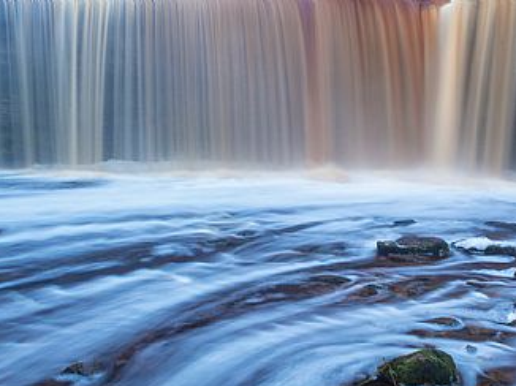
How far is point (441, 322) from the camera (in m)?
3.895
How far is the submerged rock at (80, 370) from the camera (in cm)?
317.0
